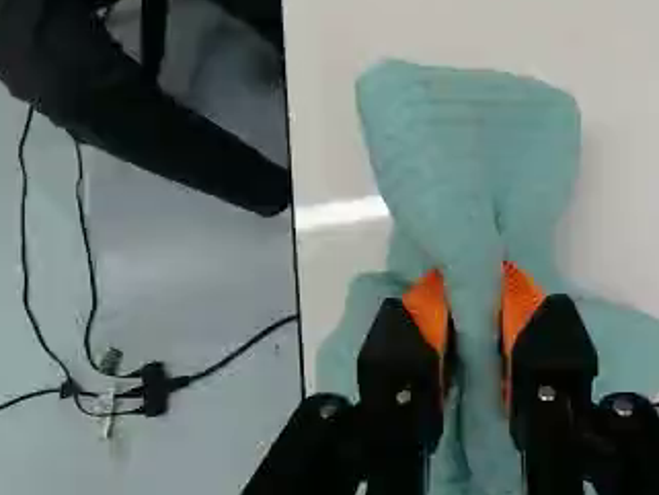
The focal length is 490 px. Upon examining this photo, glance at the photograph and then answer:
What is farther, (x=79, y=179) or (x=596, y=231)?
(x=79, y=179)

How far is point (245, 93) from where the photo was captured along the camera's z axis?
4.289ft

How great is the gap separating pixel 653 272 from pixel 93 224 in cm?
139.9

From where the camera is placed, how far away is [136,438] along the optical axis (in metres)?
1.29

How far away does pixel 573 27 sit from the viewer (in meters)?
0.25

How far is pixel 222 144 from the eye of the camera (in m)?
0.94

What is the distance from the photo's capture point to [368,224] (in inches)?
11.17

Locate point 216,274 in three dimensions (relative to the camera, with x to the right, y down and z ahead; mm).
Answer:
(-248, 57, 1267)

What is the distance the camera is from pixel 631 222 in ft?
0.75

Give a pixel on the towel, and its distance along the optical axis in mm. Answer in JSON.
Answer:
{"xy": [473, 148], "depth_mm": 173}

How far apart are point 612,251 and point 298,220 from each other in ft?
0.59

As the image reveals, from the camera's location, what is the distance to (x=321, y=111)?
309 millimetres

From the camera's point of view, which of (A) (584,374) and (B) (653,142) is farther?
(B) (653,142)

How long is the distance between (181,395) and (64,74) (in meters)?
0.75

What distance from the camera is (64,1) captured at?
780mm

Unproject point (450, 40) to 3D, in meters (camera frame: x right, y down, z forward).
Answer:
(0.071, -0.127, 0.283)

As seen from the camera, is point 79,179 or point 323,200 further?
point 79,179

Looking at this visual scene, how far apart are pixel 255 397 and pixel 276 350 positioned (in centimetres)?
10.7
